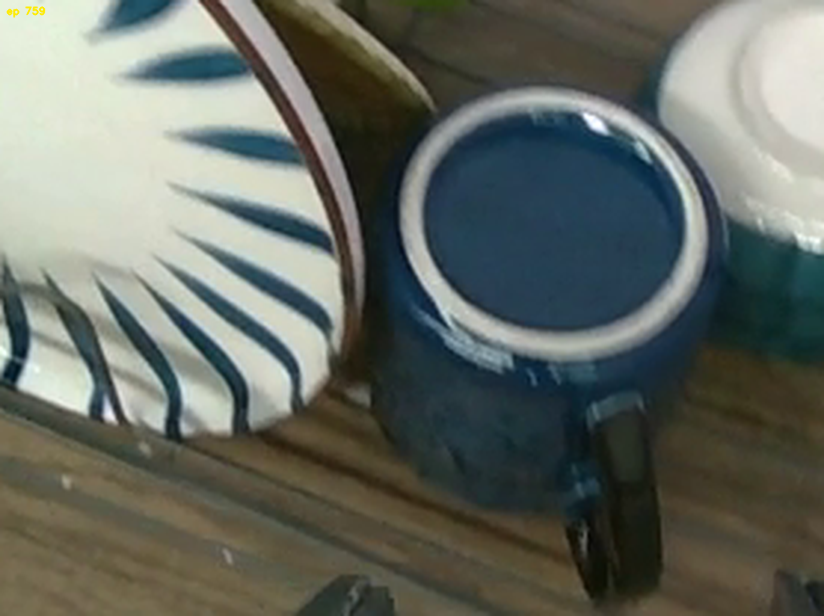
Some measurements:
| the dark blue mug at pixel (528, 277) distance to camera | 25.8 cm |
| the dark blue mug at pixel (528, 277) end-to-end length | 11.0 cm |
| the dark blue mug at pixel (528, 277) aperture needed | 7.0 cm |
